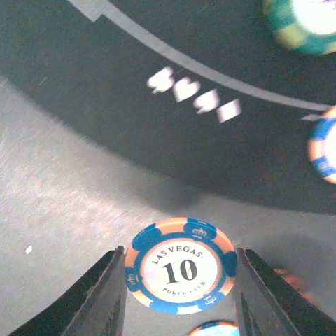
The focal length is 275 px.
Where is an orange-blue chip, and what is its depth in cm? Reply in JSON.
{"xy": [180, 267], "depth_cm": 8.9}
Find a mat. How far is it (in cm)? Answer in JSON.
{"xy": [245, 157], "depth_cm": 12.8}
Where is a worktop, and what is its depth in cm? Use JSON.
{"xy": [34, 210], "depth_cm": 13.4}
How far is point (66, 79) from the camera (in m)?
0.117
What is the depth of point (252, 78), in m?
0.119
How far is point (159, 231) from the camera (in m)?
0.087
